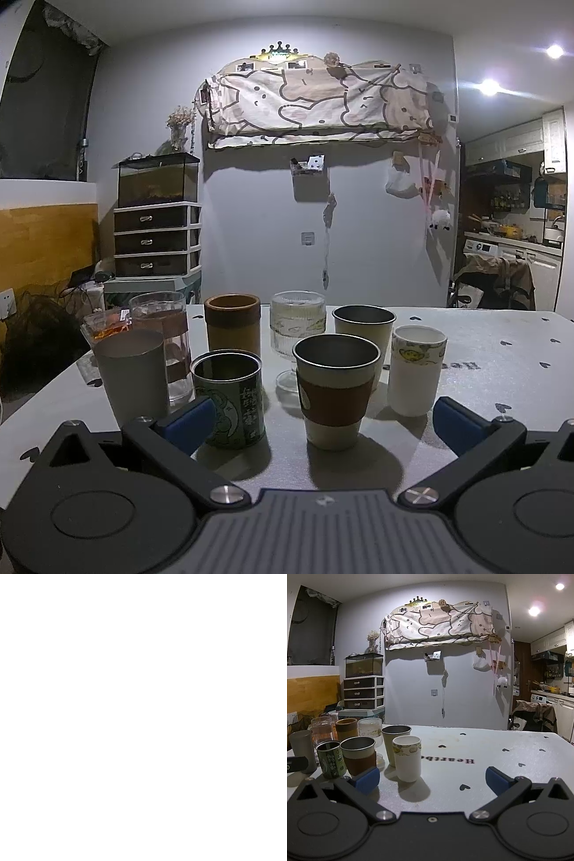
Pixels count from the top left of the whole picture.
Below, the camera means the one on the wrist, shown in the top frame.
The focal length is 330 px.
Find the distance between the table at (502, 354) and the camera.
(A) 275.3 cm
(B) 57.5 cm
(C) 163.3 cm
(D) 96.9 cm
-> B
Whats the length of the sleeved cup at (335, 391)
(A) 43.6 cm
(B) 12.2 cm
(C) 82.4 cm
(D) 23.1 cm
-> B
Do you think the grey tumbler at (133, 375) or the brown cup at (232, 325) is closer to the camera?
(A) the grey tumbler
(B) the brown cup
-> A
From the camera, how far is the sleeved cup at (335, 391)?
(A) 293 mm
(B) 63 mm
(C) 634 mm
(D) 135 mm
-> A
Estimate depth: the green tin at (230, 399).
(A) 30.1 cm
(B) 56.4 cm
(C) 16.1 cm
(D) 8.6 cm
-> A
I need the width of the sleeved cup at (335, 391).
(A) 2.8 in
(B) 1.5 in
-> A
